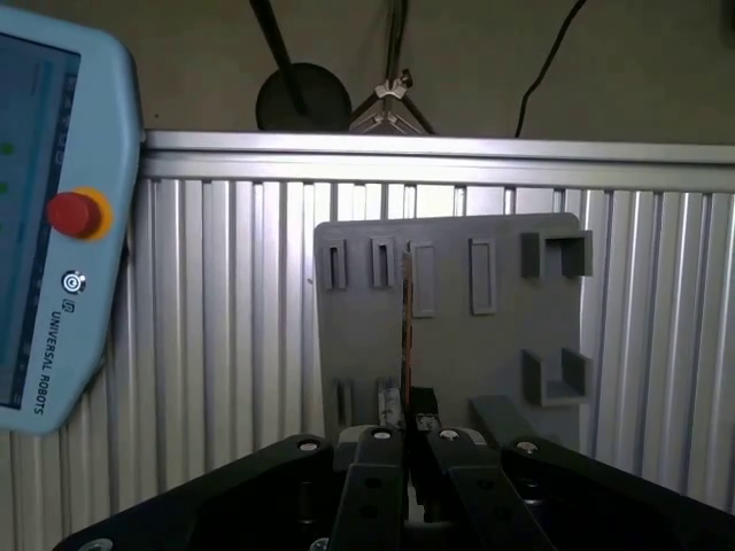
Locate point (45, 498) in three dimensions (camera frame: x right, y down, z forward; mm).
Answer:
(-268, 181, 372)

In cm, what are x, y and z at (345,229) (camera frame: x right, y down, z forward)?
(-1.8, -3.9, 34.9)

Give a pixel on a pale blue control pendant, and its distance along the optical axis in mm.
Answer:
(47, 229), 317 mm

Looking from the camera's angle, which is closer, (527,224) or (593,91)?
(527,224)

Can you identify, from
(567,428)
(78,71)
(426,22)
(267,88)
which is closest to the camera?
(78,71)

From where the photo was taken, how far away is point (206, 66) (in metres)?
1.202

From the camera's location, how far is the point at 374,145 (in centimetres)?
35.1

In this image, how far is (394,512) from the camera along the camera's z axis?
0.269ft

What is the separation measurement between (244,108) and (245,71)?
0.318ft

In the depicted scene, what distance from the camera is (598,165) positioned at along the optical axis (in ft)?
1.167

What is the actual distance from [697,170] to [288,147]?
323 millimetres

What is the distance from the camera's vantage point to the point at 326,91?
1119 millimetres

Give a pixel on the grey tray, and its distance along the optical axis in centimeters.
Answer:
(459, 355), 35.8 centimeters

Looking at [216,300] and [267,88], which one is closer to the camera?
[216,300]

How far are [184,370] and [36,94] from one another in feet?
0.731

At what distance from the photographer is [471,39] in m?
1.202

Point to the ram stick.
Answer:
(405,321)

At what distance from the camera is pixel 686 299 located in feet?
1.195

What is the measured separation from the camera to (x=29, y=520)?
374 mm

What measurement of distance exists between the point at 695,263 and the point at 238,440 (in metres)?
0.397
